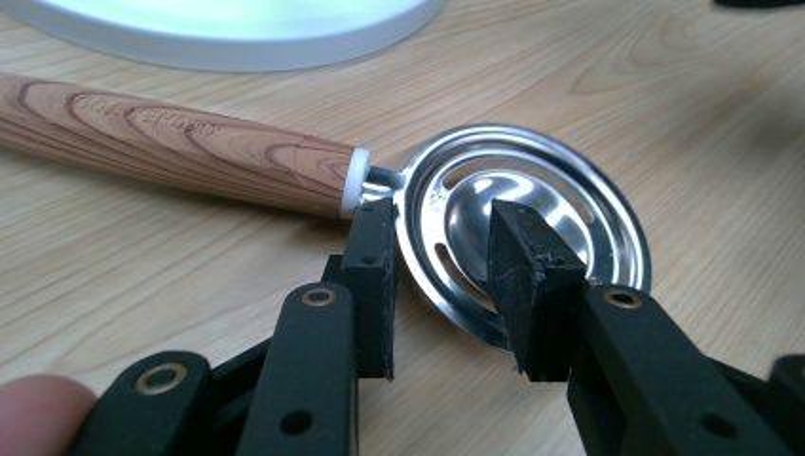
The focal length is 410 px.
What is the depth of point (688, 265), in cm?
13.6
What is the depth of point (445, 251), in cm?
10.2
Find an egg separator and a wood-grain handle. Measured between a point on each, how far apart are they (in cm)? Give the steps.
Egg separator: pixel (471, 217), depth ~ 10.3 cm
Wood-grain handle: pixel (181, 143), depth ~ 9.8 cm
Difference across the image ~ 7.2 cm
Depth difference = 10.3 - 9.8 = 0.5 cm
Straight-line distance = sqrt(difference across the image**2 + depth difference**2) = sqrt(7.2**2 + 0.5**2) = 7.2 cm
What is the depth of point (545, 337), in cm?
7.1
